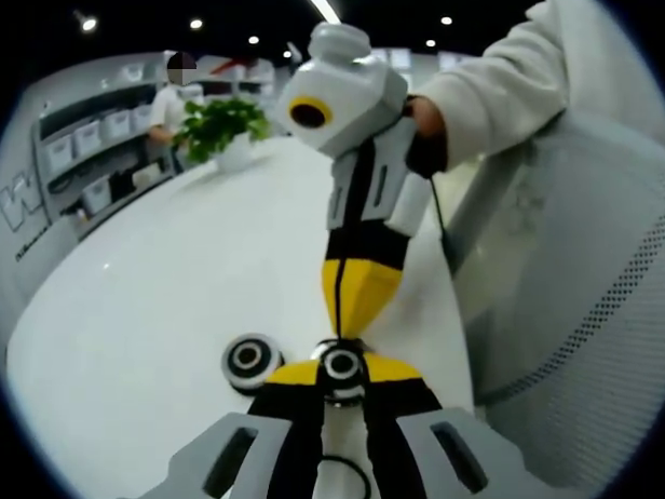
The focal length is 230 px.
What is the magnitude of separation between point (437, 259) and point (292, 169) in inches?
20.14

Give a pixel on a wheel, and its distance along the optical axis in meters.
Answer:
(252, 359), 0.129 meters

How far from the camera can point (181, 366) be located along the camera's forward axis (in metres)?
0.139

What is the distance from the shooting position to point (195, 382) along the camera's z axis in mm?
128

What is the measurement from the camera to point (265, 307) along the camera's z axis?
7.59 inches

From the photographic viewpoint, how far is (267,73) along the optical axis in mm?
3377

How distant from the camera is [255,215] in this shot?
367 mm

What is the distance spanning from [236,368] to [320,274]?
0.402 feet

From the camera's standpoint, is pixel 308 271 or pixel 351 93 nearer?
pixel 351 93

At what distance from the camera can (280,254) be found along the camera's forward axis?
0.261 m

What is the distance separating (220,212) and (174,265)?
16.6cm

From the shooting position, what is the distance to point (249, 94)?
3.094 metres

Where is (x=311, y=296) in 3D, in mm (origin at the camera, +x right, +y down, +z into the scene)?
(-19, 41, 199)

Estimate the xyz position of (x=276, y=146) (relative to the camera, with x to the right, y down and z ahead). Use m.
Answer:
(-0.316, -0.586, 1.186)

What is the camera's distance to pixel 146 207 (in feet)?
1.963

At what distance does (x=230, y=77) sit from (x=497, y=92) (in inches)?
148.20

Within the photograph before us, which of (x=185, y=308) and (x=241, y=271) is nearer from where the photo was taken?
(x=185, y=308)

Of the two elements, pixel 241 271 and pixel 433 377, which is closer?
pixel 433 377
